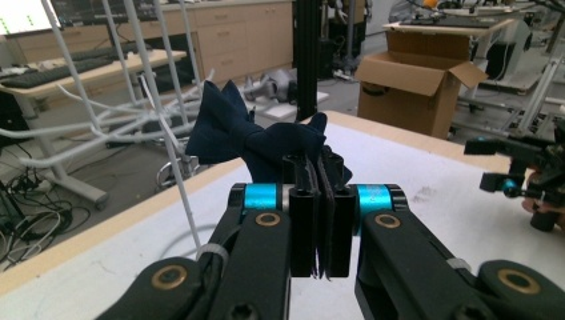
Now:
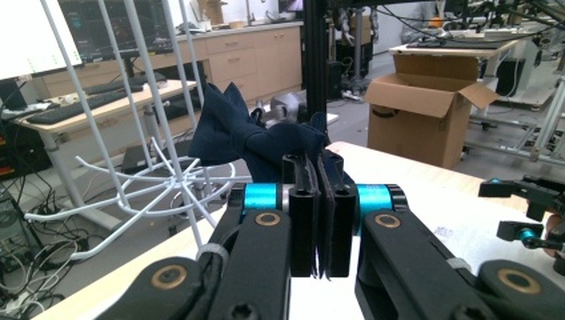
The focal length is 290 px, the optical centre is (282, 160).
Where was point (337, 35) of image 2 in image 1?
[330, 12]
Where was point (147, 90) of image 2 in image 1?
[131, 58]
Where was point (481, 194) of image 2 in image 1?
[467, 151]
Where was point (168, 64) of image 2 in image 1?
[155, 35]
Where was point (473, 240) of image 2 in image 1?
[456, 199]
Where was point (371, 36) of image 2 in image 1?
[364, 15]
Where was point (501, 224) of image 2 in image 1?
[485, 176]
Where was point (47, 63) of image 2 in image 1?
[22, 24]
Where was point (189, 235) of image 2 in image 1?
[173, 193]
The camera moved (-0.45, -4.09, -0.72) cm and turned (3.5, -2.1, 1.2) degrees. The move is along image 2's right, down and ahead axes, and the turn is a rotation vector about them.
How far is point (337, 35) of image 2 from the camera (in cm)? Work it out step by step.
Match in image 1: (330, 12)
Lens distortion: small
Corrected for the turn = (330, 12) rotated by (-3.5, 2.1, -1.2) degrees = (337, 32)
Shift in y = 32 - 35 = -3 px, too small to triangulate
Depth by eye ~ 357.3 cm
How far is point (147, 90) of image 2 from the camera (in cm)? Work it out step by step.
Match in image 1: (131, 58)
Lens distortion: small
Corrected for the turn = (131, 58) rotated by (-3.5, 2.1, -1.2) degrees = (145, 82)
Shift in y = 82 - 90 = -8 px, too small to triangulate
Depth by eye ~ 157.1 cm
